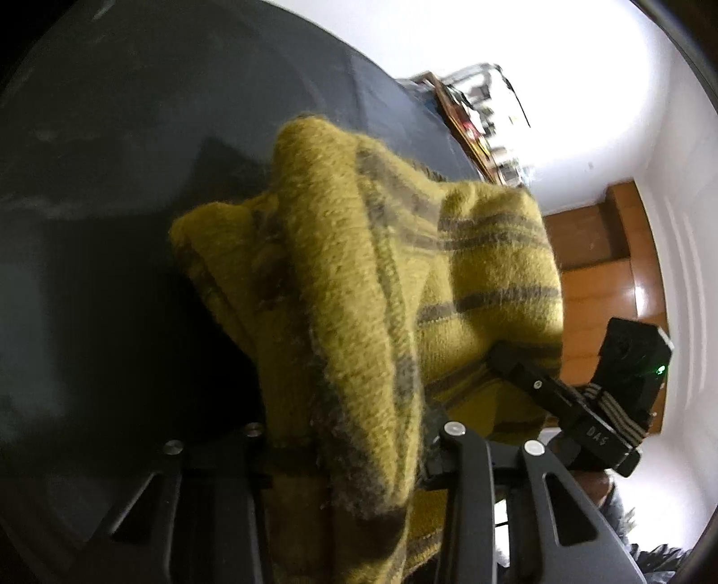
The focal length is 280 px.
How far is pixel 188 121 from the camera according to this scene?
0.479ft

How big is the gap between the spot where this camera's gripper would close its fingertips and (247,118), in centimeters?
22.6

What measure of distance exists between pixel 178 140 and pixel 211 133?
1.16 inches

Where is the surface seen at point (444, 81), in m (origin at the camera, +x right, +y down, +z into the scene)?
(0.579, -1.466, 1.283)

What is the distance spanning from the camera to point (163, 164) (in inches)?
5.29

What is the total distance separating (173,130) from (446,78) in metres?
1.899

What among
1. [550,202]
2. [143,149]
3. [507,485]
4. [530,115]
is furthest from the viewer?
[550,202]

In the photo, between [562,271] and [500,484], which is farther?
[562,271]

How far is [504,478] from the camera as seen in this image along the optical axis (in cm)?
6.1

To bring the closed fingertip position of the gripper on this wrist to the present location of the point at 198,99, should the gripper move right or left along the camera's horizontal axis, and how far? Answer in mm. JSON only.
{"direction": "left", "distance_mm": 130}

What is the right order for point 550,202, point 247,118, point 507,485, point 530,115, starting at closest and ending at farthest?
1. point 507,485
2. point 247,118
3. point 530,115
4. point 550,202

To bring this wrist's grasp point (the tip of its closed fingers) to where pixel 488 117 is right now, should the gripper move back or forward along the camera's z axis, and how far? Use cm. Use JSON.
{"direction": "forward", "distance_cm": 143.2}

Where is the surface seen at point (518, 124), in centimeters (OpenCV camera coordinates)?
(134.3, -149.7, 160.7)

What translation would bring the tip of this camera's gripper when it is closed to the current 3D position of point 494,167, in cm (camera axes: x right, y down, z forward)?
(120.6, -123.8, 182.2)

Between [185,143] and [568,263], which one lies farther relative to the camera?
[568,263]

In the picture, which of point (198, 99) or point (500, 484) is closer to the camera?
point (500, 484)

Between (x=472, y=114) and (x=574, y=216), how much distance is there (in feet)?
9.610

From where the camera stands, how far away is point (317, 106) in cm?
25.0

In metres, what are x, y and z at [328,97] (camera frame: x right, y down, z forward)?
(-0.034, -0.258, 0.267)

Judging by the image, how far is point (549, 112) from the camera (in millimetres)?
1368

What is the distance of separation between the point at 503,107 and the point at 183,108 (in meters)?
2.247

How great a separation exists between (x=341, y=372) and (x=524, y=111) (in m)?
2.382

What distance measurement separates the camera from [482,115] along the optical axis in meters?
1.562

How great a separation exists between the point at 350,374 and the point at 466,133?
1.848m

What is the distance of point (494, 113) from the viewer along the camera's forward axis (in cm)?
152.2

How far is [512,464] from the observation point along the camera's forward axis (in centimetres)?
6.2

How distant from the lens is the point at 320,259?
0.068 meters
